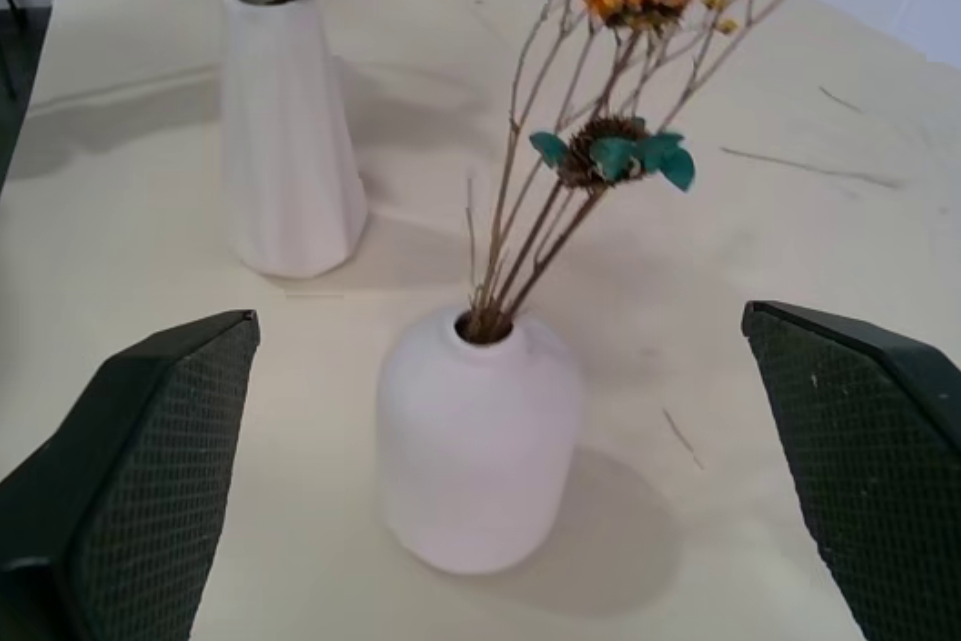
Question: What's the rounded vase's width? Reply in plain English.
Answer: Looks like 2.7 in.

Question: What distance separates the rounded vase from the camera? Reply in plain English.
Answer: 9.2 in, roughly.

